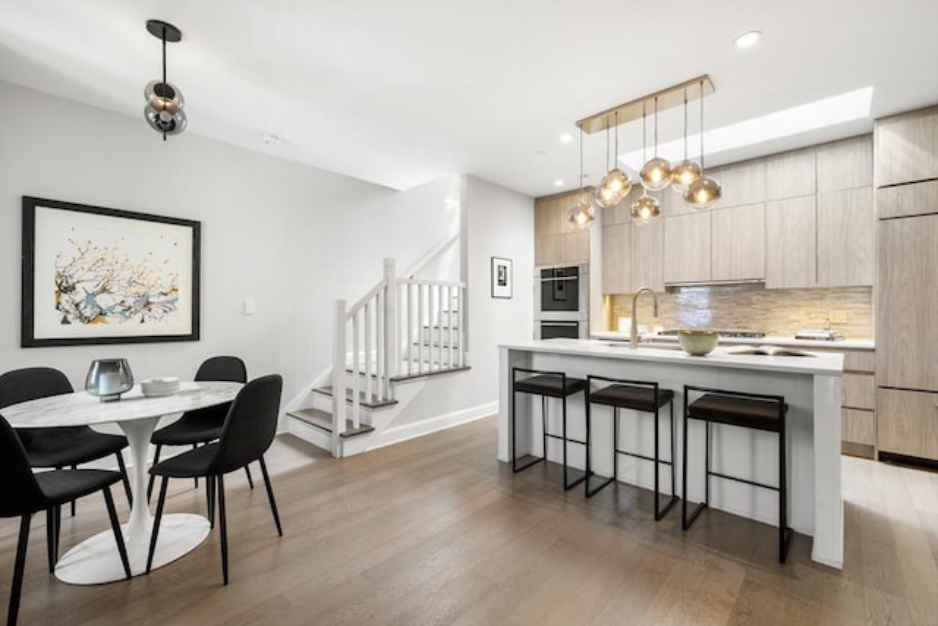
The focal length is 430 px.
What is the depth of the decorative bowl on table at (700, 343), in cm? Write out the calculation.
Endpoints: (678, 341), (718, 342)
Real span ≈ 23.7 cm
Span in pixels = √((718 − 678)² + (342 − 341)²) = 40 px
Distance = focal length × real span ÷ span in pixels = 430 × 23.7 ÷ 40 = 254.8 cm
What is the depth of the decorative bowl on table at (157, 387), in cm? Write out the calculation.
Endpoints: (140, 388), (179, 385)
Real span ≈ 20.6 cm
Span in pixels = √((179 − 140)² + (388 − 385)²) = 39 px
Distance = focal length × real span ÷ span in pixels = 430 × 20.6 ÷ 39 = 227.1 cm
